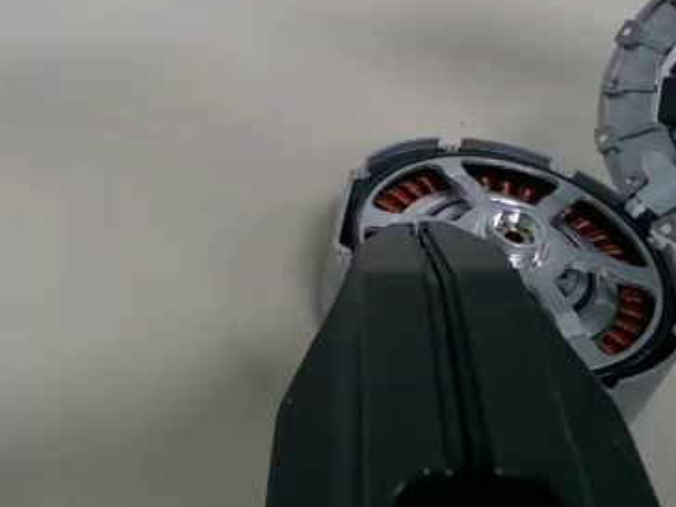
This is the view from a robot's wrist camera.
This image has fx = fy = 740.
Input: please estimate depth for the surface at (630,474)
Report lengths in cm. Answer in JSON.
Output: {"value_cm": 6.1}
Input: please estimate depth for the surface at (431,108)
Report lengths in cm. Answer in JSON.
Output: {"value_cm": 27.5}
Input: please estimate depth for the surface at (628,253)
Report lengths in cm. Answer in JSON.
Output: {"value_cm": 18.8}
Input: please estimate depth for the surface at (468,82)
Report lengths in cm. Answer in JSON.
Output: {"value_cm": 29.7}
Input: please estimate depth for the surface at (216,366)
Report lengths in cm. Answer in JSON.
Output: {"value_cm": 17.1}
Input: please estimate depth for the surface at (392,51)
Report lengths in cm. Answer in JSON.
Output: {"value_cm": 30.9}
